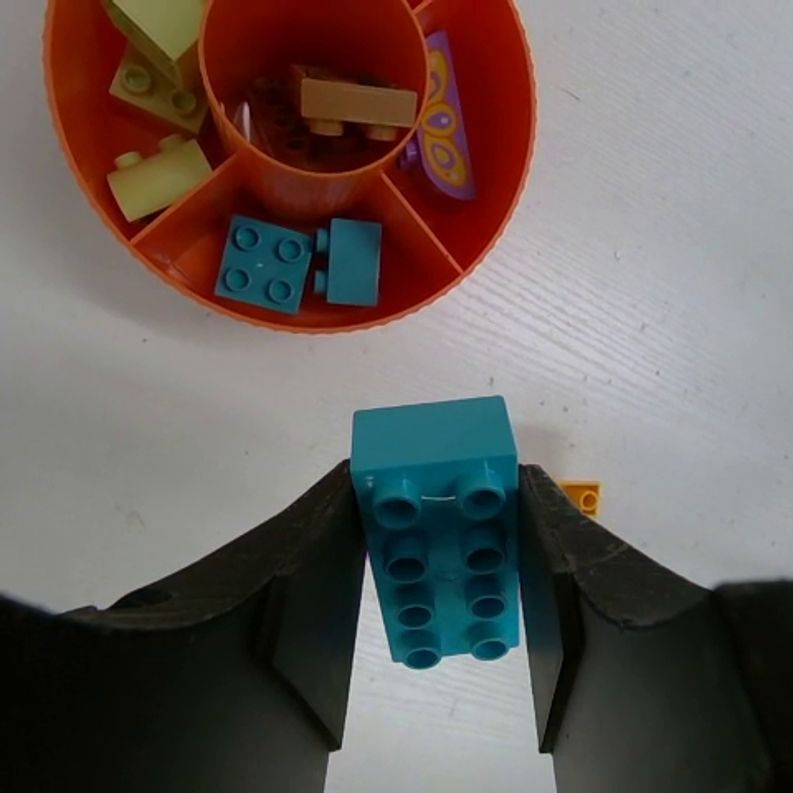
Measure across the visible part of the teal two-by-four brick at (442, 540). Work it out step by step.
Physical size: about 6.0 cm
Edge pixels: (428, 403), (454, 653)
Size in pixels = sqrt((454 - 428)^2 + (653 - 403)^2) = 251 px
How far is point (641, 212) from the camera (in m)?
0.337
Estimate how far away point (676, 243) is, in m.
0.345
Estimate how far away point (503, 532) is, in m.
0.136
